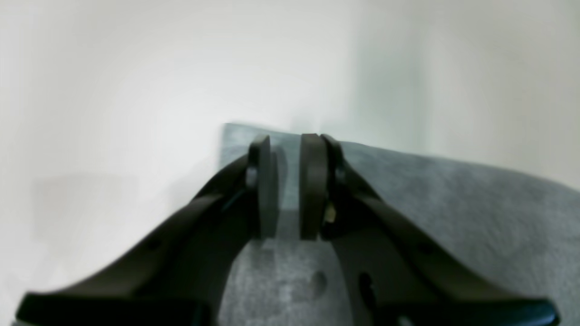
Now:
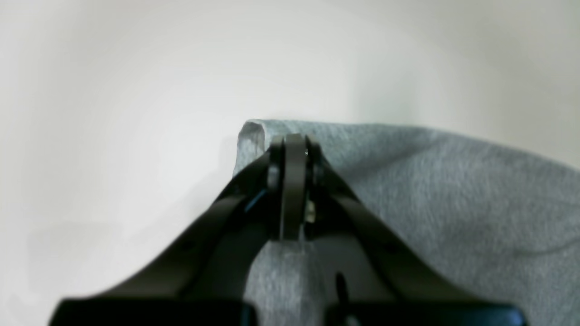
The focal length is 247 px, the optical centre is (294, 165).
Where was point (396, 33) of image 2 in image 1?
[422, 23]
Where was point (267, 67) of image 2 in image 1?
[261, 71]
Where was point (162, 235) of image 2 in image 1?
hidden
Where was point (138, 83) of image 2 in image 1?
[101, 97]
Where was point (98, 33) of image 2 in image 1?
[47, 30]
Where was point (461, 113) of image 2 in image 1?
[492, 126]
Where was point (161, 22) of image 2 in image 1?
[125, 14]
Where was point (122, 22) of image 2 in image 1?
[76, 14]
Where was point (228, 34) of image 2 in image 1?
[211, 28]
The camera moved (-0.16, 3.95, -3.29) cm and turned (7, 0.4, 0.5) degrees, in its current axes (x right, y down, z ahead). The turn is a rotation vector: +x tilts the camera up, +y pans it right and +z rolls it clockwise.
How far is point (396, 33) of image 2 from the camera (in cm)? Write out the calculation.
In image 1: (422, 23)
Lens distortion: small
Corrected for the turn = (422, 23) rotated by (-7, -0.4, -0.5) degrees = (411, 60)
Disparity in y = 60 − 33 = 27 px
Pixels from centre = 60 − 165 = -105 px
Depth = (focal length × move down − pixels from centre × move ahead) / disparity = (247 × 3.95 − (-105) × (-3.29)) / 27 = (975.65 − 345.45) / 27 = 630.2 / 27 = 23.3 cm
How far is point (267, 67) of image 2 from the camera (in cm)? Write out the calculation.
In image 1: (261, 71)
Lens distortion: small
Corrected for the turn = (261, 71) rotated by (-7, -0.4, -0.5) degrees = (260, 104)
Disparity in y = 104 − 67 = 37 px
Pixels from centre = 104 − 165 = -61 px
Depth = (focal length × move down − pixels from centre × move ahead) / disparity = (247 × 3.95 − (-61) × (-3.29)) / 37 = (975.65 − 200.69) / 37 = 774.96 / 37 = 20.9 cm
